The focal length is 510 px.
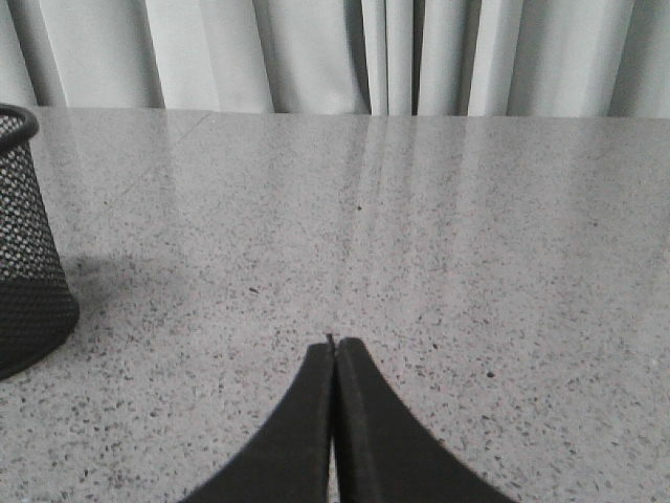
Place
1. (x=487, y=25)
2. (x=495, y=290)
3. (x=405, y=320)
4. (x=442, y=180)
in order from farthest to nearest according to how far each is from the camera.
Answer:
(x=487, y=25)
(x=442, y=180)
(x=495, y=290)
(x=405, y=320)

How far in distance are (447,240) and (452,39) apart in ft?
1.11

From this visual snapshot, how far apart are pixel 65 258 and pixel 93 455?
0.511 ft

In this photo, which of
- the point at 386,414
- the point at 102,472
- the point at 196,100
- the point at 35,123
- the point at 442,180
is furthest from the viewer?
the point at 196,100

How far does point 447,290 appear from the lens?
0.906ft

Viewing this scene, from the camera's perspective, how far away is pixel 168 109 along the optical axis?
1.987 ft

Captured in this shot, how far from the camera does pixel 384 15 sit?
0.56 meters

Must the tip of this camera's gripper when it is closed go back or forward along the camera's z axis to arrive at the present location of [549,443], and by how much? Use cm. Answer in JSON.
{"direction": "forward", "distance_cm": 7.2}

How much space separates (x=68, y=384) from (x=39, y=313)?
3.4 cm

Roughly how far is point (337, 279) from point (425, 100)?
387 mm

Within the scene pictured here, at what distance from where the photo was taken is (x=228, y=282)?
283mm

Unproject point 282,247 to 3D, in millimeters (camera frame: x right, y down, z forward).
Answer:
(-35, 4, 316)

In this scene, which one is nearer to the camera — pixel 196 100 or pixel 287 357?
pixel 287 357

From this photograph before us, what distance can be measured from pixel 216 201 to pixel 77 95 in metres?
0.34

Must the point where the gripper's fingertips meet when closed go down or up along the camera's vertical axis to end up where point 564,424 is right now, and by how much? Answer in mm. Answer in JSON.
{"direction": "down", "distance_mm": 38}

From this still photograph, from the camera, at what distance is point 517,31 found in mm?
567

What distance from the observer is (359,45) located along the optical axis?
1.971ft

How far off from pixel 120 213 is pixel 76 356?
0.496ft

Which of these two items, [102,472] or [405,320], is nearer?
[102,472]

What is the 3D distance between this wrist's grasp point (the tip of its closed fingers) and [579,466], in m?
0.12

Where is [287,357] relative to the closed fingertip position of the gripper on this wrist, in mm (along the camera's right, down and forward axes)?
(-24, 20, 112)

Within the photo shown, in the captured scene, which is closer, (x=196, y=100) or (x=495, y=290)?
(x=495, y=290)

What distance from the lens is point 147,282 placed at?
0.926 ft

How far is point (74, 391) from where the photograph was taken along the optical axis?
21.1cm

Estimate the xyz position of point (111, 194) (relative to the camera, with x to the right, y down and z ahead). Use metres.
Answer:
(-0.171, -0.035, 0.388)

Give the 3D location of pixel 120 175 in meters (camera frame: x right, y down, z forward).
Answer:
(-0.178, -0.053, 0.421)

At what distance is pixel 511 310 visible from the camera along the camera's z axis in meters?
0.26
